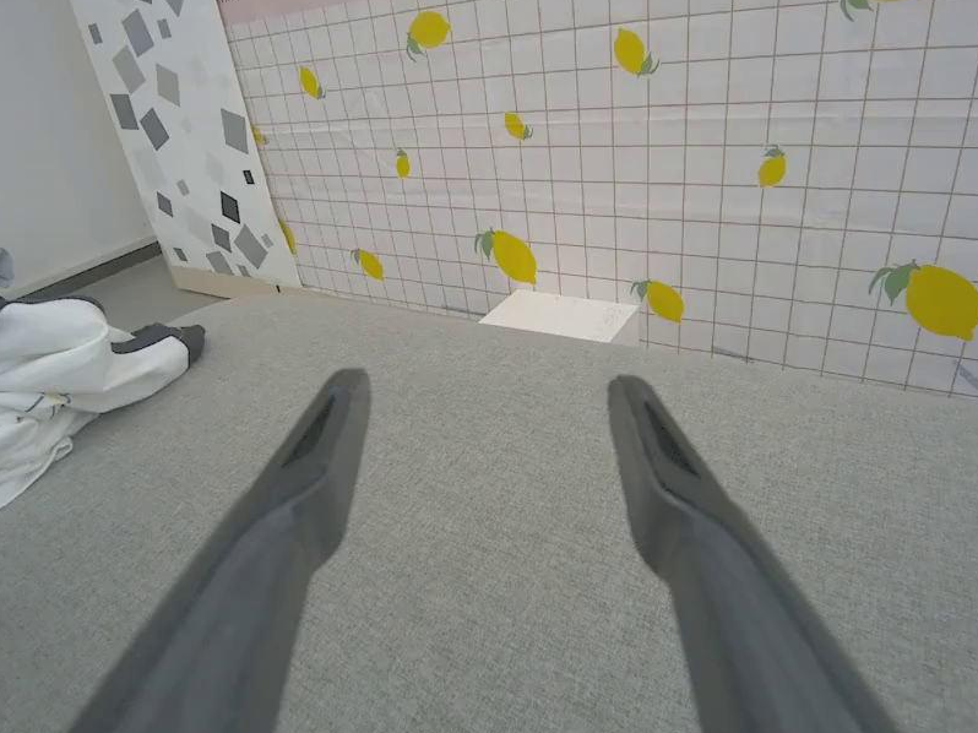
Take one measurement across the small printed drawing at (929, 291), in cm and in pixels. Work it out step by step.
True size: about 6.9 cm
Opposite edges: (916, 321), (941, 267)
Size in pixels = sqrt((941 - 916)^2 + (321 - 267)^2) = 60 px
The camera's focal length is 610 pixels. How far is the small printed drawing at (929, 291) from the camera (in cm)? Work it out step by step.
Depth = focal length * true size / size in pixels = 610 * 6.9 / 60 = 70.2 cm
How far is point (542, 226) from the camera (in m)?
0.961
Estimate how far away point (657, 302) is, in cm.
90.8
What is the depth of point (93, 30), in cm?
137.1
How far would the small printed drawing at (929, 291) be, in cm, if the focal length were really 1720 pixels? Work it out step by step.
Depth = focal length * true size / size in pixels = 1720 * 6.9 / 60 = 197.8 cm
